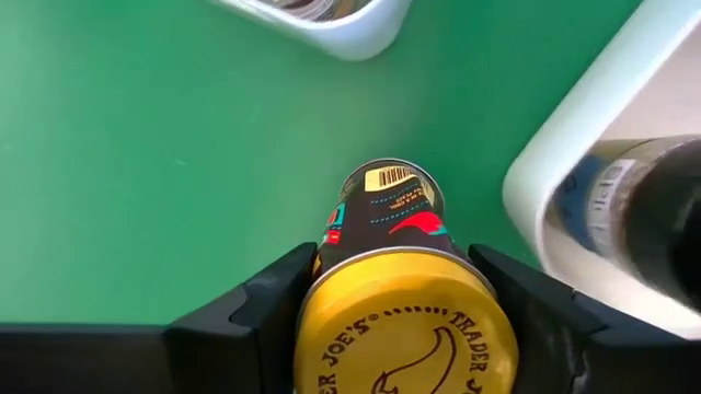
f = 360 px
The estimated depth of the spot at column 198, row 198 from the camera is twenty-one centimetres.
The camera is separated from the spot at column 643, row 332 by six centimetres.
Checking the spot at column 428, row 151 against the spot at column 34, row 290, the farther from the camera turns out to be the spot at column 34, row 290.
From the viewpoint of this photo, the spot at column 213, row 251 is twenty-one centimetres away.
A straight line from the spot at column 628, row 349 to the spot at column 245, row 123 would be nineteen centimetres long.
